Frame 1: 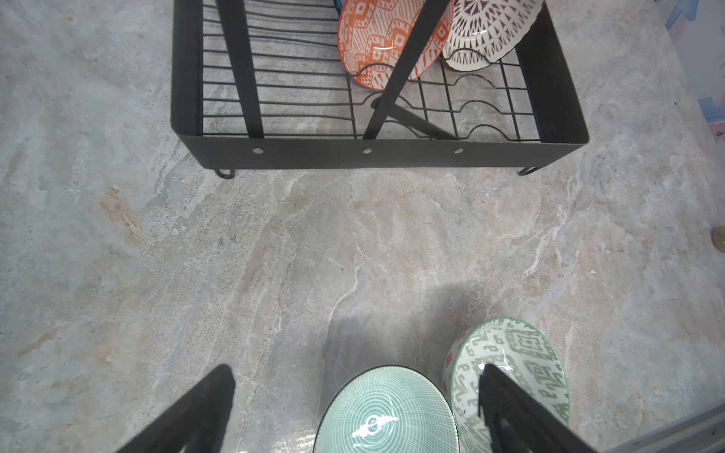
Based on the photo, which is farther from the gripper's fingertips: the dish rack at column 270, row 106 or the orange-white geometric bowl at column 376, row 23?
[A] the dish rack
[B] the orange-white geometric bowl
[B] the orange-white geometric bowl
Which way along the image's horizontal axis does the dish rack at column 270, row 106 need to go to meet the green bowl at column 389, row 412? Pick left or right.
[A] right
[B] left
[A] right
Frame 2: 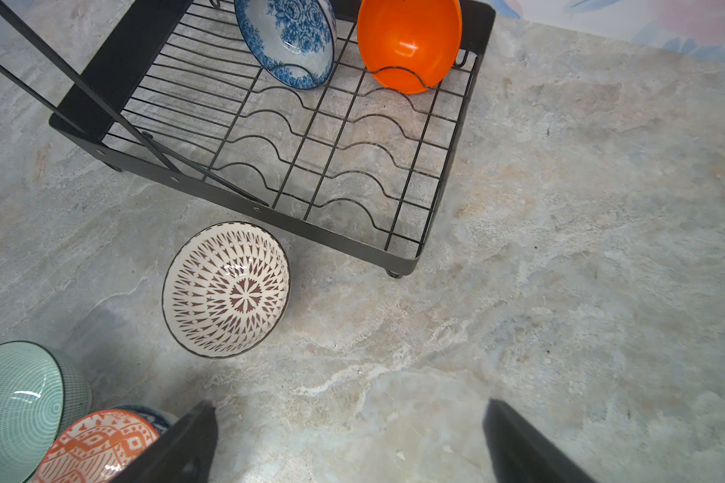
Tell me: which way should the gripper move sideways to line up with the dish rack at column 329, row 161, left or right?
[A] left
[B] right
[A] left
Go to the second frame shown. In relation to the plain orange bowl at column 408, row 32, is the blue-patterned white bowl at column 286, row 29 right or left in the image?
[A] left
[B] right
[A] left
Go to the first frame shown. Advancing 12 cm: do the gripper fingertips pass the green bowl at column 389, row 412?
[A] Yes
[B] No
[A] Yes
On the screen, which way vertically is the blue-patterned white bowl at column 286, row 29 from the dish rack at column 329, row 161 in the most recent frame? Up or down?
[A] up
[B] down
[A] up
